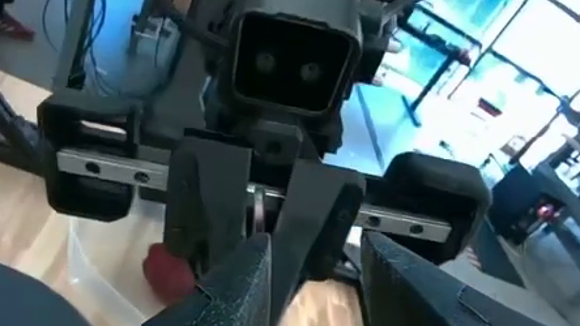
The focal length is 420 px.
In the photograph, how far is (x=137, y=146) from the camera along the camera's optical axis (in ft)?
0.608

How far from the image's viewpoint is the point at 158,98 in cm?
48.6

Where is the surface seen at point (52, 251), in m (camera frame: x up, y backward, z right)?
(-0.099, -0.469, -0.266)

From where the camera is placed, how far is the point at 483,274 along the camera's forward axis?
269.8cm

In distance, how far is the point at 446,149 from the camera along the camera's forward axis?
156.76 inches

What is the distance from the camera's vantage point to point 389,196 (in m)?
0.187

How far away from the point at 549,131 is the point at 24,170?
412.1 centimetres

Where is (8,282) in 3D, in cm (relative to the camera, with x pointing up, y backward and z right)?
(-12.0, -41.6, -28.2)

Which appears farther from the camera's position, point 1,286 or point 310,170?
point 1,286

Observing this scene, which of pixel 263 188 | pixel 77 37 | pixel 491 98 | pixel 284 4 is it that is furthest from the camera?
pixel 491 98

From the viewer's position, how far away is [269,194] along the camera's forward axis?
0.585 ft

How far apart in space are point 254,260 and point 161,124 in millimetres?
430

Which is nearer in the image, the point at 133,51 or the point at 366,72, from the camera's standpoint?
the point at 366,72

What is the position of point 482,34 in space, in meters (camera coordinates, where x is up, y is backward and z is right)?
(1.231, -4.160, 1.844)

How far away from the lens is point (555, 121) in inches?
146.72

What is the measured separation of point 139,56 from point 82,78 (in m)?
0.666

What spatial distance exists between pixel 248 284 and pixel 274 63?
0.112 metres

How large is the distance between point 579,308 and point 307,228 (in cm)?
345.6

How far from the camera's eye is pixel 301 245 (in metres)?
0.147

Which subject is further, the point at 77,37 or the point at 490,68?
the point at 490,68

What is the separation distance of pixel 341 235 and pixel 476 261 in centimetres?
293.9

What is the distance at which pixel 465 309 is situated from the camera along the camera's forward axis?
66mm

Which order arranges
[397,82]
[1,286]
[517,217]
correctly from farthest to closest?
1. [397,82]
2. [517,217]
3. [1,286]
